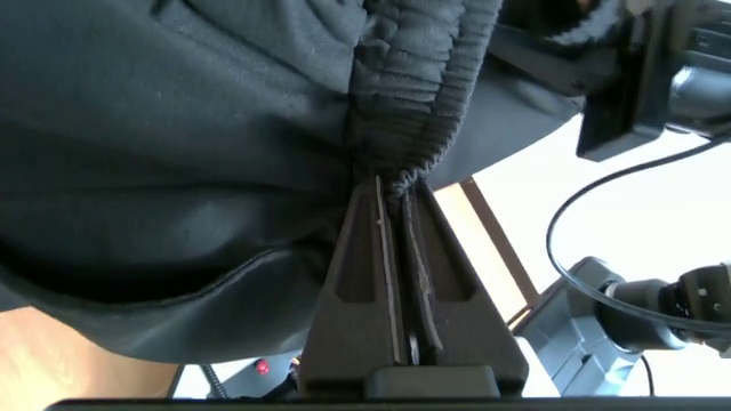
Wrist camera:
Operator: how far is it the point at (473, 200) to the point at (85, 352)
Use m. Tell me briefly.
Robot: The distance separating the point at (473, 200) and the point at (85, 352) is roughly 1.406 m.
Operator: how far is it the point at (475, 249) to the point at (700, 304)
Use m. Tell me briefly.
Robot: The distance separating the point at (475, 249) and the point at (700, 304) is roughly 1.132 m.
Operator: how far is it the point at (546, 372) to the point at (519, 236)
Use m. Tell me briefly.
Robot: The distance separating the point at (546, 372) and the point at (519, 236) is roughly 1.199 m.
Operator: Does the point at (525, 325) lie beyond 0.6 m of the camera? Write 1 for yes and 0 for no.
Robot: 0
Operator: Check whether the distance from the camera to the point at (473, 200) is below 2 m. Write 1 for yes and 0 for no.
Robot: 1
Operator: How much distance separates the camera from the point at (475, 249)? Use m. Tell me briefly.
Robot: The estimated depth of the point at (475, 249) from the camera is 1.510 m.
